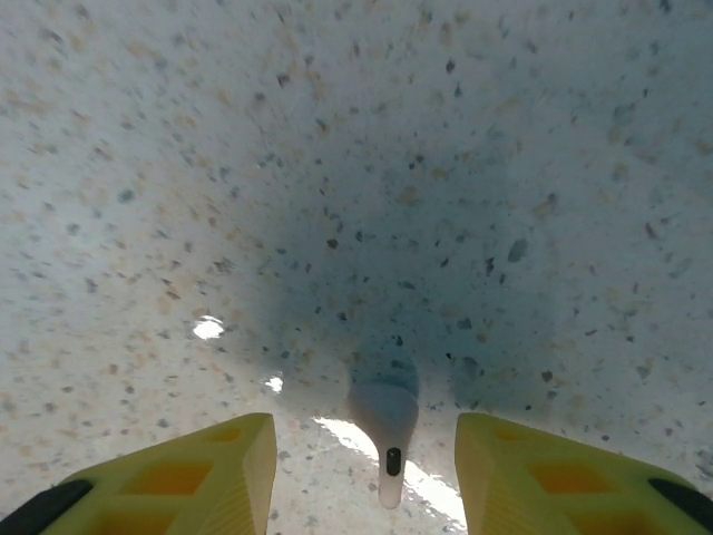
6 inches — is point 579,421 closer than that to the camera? yes
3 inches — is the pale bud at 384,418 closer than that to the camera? no
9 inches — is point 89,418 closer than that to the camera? yes
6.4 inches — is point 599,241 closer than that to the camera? yes
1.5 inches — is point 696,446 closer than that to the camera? no
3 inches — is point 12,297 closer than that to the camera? no
